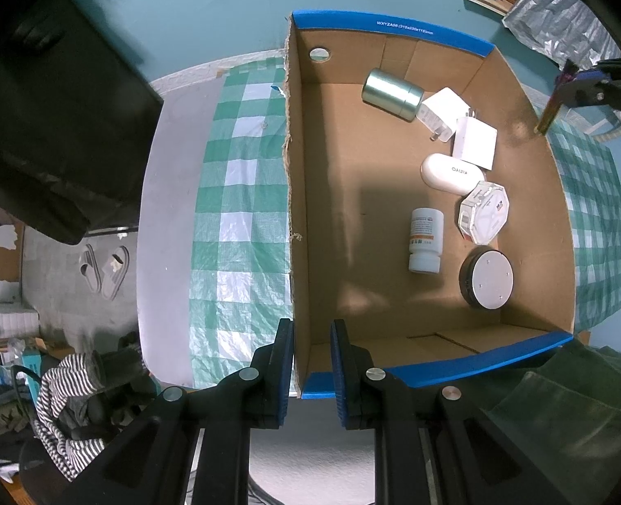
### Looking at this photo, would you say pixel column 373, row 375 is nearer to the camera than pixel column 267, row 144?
yes

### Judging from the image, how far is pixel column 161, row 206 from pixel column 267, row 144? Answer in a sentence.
Going straight from pixel column 161, row 206 to pixel column 267, row 144 covers 140 mm.

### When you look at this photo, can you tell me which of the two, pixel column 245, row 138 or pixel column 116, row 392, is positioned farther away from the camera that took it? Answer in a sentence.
Of the two, pixel column 245, row 138 and pixel column 116, row 392, the farther is pixel column 116, row 392.

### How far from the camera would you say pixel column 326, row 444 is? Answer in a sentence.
The range from the camera to pixel column 326, row 444 is 488 mm.

